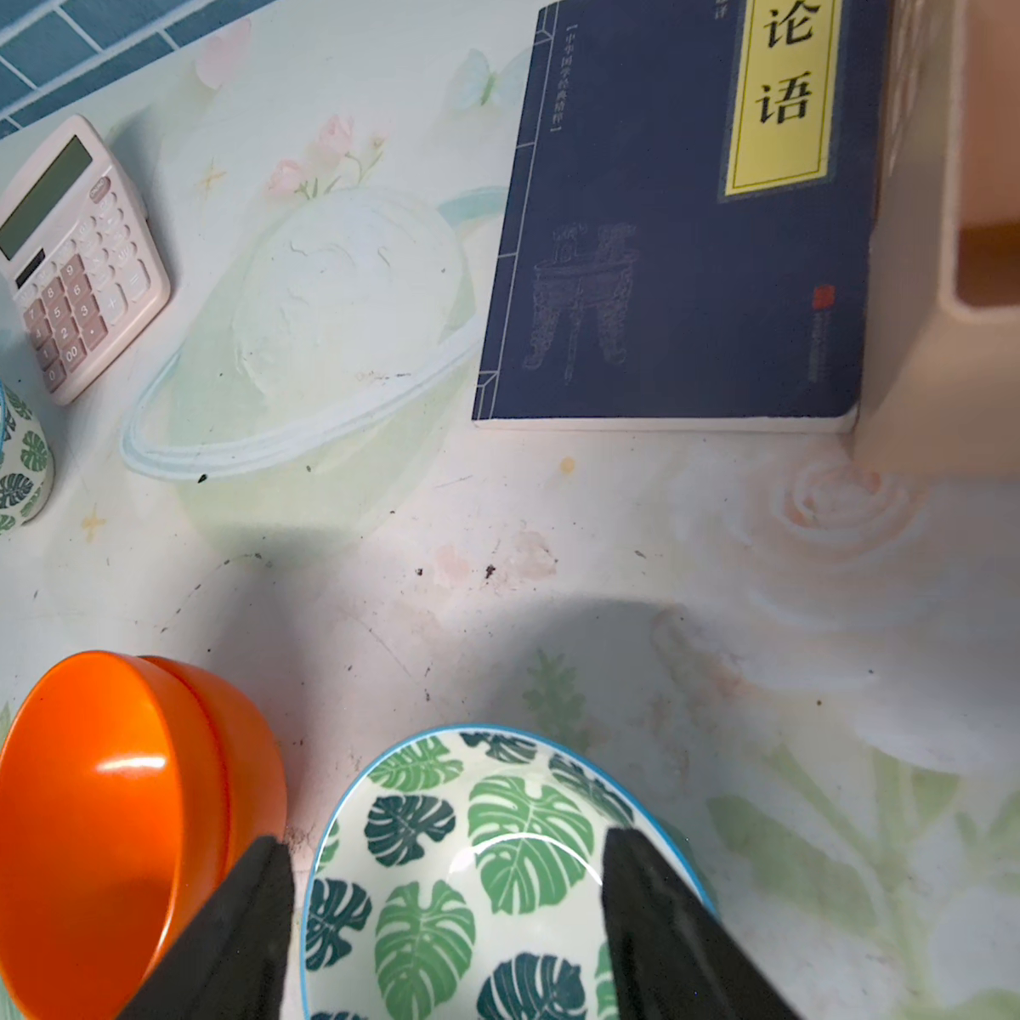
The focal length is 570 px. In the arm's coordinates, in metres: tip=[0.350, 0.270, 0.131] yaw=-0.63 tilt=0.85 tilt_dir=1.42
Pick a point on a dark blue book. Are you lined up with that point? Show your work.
Dark blue book: pixel (692, 189)
Spot straight below the gripper: (571, 788)
Error right in the picture ≈ 0.051 m
Error up in the picture ≈ 0.195 m
Picture right, in the arm's axes = (cos(yaw), sin(yaw)) = (cos(-0.63), sin(-0.63)) = (0.808, -0.589)
Picture up, in the arm's axes = (-sin(yaw), cos(yaw)) = (0.589, 0.808)
Move = error right × picture right + error up × picture up = 0.051 × (0.808, -0.589) + 0.195 × (0.589, 0.808) = (0.156, 0.128) m
New position = tip + move = (0.350, 0.270) + (0.156, 0.128) = (0.506, 0.398) m
Length of the move = √(0.156² + 0.128²) = 0.202 m
Lined up (within 0.02 m)? 0.202 ≥ 0.02, so no
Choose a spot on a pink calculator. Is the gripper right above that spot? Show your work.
Pink calculator: pixel (69, 246)
Spot straight below the gripper: (571, 788)
Error right in the picture ≈ -0.323 m
Error up in the picture ≈ 0.295 m
Picture right, in the arm's axes = (cos(yaw), sin(yaw)) = (cos(-0.63), sin(-0.63)) = (0.808, -0.589)
Picture up, in the arm's axes = (-sin(yaw), cos(yaw)) = (0.589, 0.808)
Move = error right × picture right + error up × picture up = -0.323 × (0.808, -0.589) + 0.295 × (0.589, 0.808) = (-0.087, 0.429) m
New position = tip + move = (0.350, 0.270) + (-0.087, 0.429) = (0.263, 0.699) m
Length of the move = √((-0.087)² + 0.429²) = 0.438 m
Lined up (within 0.02 m)? 0.438 ≥ 0.02, so no
